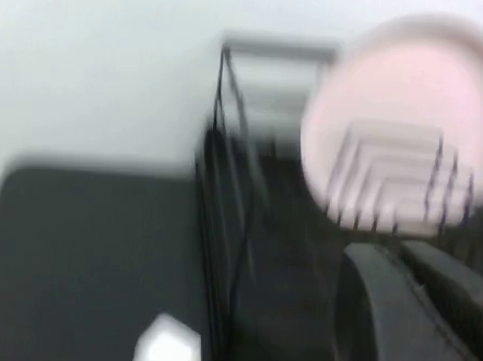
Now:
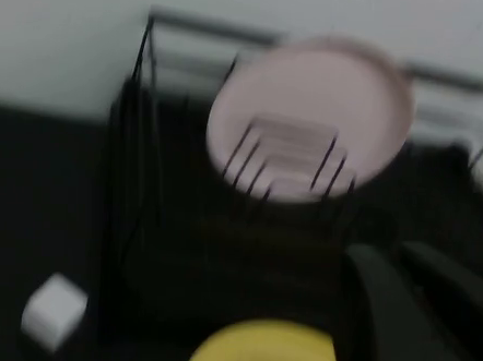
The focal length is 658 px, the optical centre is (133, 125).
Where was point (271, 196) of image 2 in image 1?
[382, 215]
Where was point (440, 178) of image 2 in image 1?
out of view
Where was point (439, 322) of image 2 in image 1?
on the gripper
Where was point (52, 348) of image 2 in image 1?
out of view
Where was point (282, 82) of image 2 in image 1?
[372, 84]
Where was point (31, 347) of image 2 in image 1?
out of view
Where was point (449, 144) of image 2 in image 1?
out of view
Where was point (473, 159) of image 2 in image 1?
out of view
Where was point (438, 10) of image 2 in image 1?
out of view
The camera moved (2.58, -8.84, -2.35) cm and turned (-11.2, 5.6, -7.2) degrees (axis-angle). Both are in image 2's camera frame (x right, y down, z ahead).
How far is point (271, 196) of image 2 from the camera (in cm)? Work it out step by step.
In image 1: (382, 215)
Lens distortion: small
Without the rotation = (382, 215) rotated by (11.2, -5.6, 7.2) degrees = (304, 111)
Disparity in y = 111 - 196 = -85 px
Pixels from centre = 111 - 125 = -14 px
Depth = (focal length * move down - pixels from centre * move ahead) / disparity = (658 * (-8.84) - (-14) * (-2.35)) / (-85) = (-5816.72 - 32.9) / (-85) = -5849.62 / (-85) = 68.8 cm
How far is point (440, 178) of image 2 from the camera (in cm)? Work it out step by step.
In image 1: out of view, so can't triangulate
Estimated depth ~ 79.0 cm
